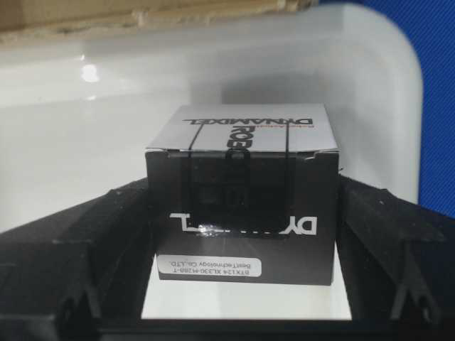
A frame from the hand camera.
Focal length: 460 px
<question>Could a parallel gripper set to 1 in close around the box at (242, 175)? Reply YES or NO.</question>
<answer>NO</answer>
